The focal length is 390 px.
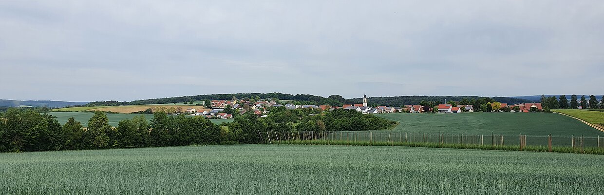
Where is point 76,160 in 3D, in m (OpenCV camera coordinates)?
(-11.43, 3.19, 19.73)

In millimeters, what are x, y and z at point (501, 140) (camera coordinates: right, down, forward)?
(19360, 4127, 37750)

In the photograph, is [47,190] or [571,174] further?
[571,174]

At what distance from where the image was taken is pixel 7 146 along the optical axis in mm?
34125

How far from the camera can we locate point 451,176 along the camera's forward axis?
1348cm

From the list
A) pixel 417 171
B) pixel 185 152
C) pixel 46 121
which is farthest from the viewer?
pixel 46 121

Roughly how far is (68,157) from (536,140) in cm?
3812

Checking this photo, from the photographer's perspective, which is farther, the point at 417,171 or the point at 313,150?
the point at 313,150

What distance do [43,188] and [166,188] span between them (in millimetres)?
3464

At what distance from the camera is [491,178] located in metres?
13.2

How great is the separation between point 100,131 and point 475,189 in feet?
121

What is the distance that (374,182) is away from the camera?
12.3 m

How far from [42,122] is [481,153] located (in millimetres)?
37319

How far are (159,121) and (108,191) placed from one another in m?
34.6

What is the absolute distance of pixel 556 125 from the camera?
5888 cm

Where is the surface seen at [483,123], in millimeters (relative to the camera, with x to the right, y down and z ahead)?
(31092, 4382, 66812)

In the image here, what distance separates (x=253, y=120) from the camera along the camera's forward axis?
51.3m

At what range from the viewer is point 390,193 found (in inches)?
407

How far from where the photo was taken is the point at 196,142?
4575cm

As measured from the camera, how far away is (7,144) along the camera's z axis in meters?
34.0

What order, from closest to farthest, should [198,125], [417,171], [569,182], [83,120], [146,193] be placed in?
[146,193] < [569,182] < [417,171] < [198,125] < [83,120]

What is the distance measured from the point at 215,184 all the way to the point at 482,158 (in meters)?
17.3

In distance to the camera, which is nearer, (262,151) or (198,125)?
(262,151)
